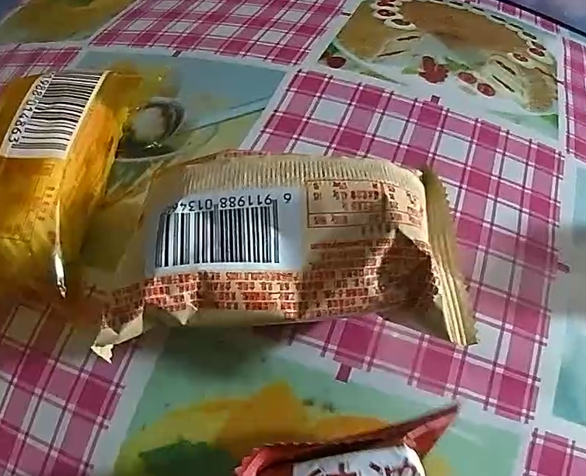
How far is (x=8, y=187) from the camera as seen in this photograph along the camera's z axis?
126 mm

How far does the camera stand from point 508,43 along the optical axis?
234mm

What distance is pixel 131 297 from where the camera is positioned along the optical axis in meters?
0.111

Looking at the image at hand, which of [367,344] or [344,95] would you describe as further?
[344,95]

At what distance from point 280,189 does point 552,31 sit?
9.42 inches

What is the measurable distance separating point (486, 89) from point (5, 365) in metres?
0.226

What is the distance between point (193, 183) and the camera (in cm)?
12.4

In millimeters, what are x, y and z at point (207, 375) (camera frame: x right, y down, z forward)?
(-25, 39, 133)

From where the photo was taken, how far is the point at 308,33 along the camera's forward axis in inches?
8.95

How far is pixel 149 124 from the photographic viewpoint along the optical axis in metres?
0.193

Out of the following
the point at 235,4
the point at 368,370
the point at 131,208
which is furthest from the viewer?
the point at 235,4

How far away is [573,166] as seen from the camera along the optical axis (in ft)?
0.593

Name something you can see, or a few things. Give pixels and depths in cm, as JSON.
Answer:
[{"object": "yellow packet", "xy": [33, 187], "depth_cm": 12.8}, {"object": "tan packet", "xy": [281, 249], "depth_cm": 11.9}]

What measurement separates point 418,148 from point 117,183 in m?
0.116

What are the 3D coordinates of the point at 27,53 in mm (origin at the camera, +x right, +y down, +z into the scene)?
(-158, -122, 241)

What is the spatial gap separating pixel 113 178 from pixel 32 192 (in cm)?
5.2

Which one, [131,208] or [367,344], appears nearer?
[367,344]

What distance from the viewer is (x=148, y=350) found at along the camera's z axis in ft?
0.451
